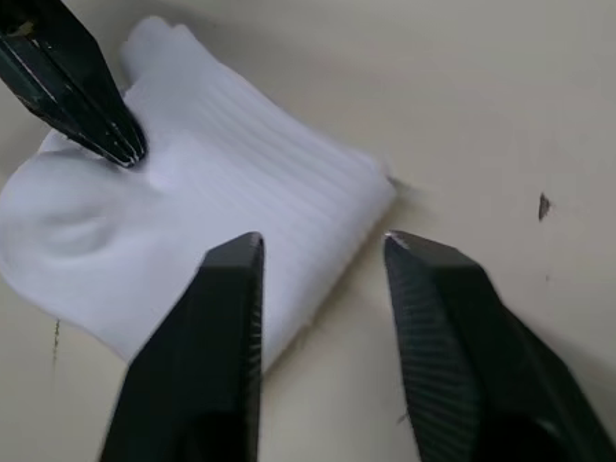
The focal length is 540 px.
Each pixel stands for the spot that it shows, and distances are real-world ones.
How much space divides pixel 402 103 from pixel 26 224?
0.123m

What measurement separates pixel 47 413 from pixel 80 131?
8.8cm

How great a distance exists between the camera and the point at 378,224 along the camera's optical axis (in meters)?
0.147

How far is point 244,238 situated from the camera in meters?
0.099

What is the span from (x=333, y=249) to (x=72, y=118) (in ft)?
0.313

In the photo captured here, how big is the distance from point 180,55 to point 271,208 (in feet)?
0.243

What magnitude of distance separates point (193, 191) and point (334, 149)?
0.153 ft

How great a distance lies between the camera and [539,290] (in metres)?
0.129

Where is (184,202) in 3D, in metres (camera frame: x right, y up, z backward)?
(-0.039, 0.009, -0.168)

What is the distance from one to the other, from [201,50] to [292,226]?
8.0 centimetres

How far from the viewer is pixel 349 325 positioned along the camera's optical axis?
5.33 inches

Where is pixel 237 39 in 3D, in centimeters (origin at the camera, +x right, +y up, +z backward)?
(-2.7, 7.4, -20.3)

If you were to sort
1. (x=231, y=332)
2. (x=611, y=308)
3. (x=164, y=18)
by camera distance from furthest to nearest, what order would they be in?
(x=164, y=18) → (x=611, y=308) → (x=231, y=332)

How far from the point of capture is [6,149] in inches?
8.94

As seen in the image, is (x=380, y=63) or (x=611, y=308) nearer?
(x=611, y=308)

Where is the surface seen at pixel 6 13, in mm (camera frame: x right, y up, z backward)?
(-98, 71, -166)

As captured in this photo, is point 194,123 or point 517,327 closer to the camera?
point 517,327

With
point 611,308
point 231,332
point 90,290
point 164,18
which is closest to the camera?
point 231,332

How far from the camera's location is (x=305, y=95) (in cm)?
17.8

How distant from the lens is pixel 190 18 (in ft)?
0.719

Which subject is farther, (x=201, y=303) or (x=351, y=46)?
(x=351, y=46)

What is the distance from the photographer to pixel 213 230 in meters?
0.160

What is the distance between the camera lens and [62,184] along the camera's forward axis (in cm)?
16.8
